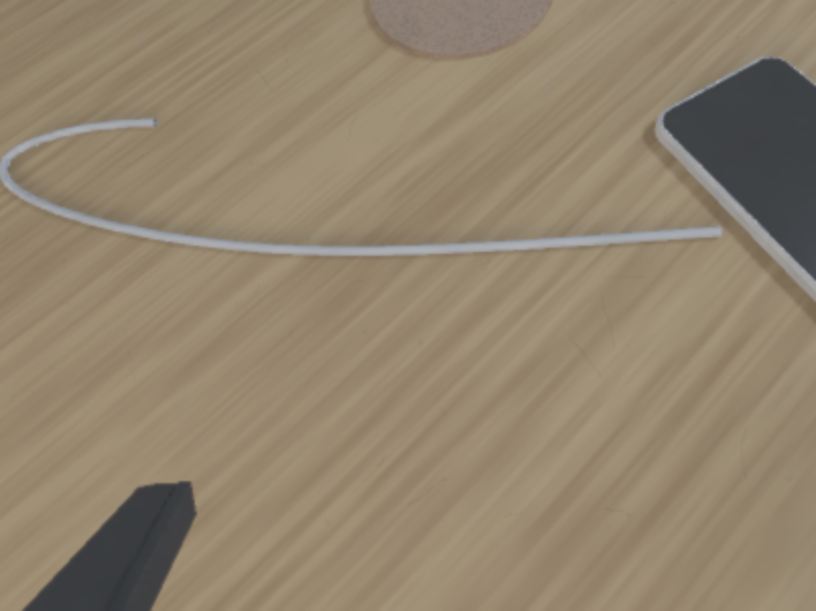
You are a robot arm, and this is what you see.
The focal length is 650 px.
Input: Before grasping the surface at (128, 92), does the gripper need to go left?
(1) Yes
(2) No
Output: (1)
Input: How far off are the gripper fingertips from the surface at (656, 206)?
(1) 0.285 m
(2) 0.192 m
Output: (2)
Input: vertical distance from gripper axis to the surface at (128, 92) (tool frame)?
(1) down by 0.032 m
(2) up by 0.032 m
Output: (2)
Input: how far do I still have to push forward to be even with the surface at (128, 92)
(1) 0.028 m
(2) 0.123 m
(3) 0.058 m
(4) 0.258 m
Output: (4)
